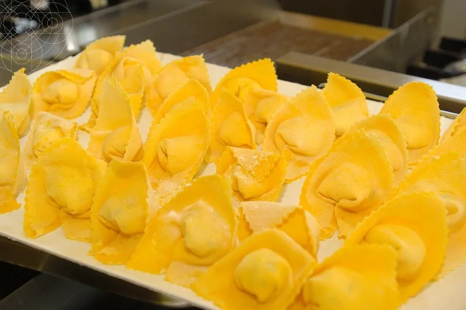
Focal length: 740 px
Not the length, the width: how wide is the yellow pasta dough at (347, 183)? Something like 4.4 cm.
Along the viewing direction, how far away is the yellow pasta dough at (347, 183)? The yellow pasta dough at (347, 183) sits about 41.3 cm away.
